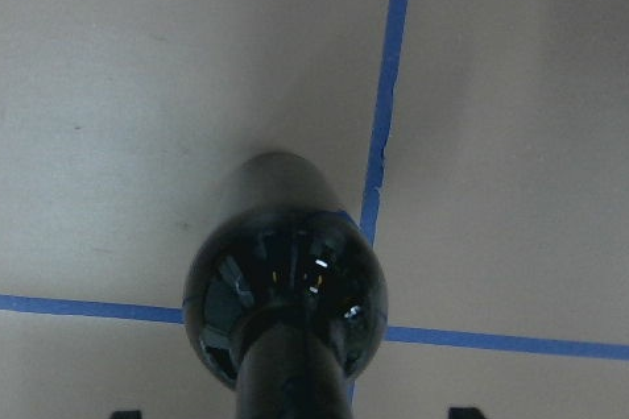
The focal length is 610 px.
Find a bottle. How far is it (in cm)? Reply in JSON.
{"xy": [286, 298], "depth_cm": 18.7}
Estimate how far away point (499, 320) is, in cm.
37.5
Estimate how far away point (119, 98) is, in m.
0.350
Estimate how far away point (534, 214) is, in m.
0.358
